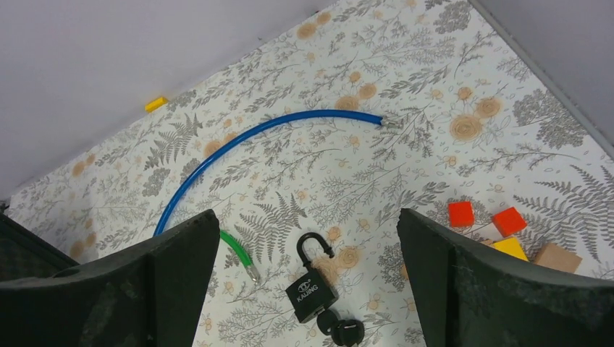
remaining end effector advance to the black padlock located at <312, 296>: 6cm
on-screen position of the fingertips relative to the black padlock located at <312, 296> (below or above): above
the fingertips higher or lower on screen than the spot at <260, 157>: lower
